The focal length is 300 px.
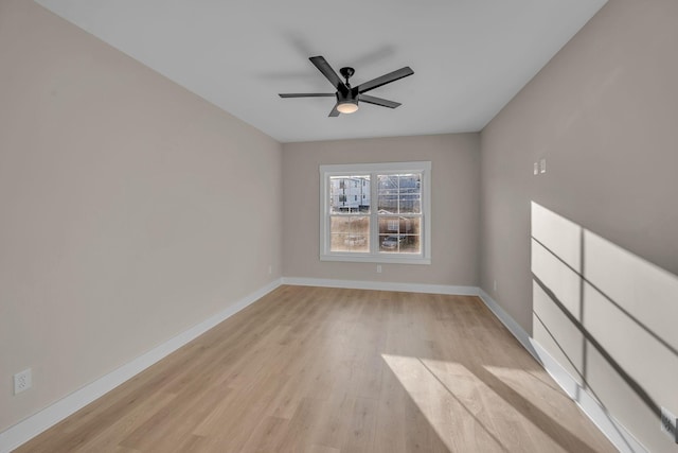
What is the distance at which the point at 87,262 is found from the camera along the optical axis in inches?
84.0

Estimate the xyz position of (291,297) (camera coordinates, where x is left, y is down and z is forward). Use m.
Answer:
(0.75, 1.13, 4.72)

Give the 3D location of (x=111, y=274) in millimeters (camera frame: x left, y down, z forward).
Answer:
(1783, 374, 2316)

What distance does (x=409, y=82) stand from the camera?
2.95 meters

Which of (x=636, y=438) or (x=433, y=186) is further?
(x=433, y=186)

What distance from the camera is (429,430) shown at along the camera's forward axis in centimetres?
185

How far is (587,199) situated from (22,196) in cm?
356

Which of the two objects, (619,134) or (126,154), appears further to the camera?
(126,154)

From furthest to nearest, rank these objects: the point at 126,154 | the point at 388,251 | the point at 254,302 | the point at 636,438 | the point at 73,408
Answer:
the point at 388,251, the point at 254,302, the point at 126,154, the point at 73,408, the point at 636,438

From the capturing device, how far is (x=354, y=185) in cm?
541

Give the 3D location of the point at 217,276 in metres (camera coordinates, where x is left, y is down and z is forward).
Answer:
(1.51, 0.62, 3.66)

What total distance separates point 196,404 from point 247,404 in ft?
1.19

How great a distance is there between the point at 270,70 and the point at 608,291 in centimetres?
303

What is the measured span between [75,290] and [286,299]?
2.83 meters

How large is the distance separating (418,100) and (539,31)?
1.42 m

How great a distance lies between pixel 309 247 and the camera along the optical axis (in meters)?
5.48

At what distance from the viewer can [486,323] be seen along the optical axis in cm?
366

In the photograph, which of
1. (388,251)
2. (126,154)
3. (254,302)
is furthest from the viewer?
(388,251)

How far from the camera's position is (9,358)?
1.69 m

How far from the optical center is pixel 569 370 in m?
2.22

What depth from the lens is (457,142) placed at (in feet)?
16.0

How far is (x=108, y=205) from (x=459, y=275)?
4735 millimetres
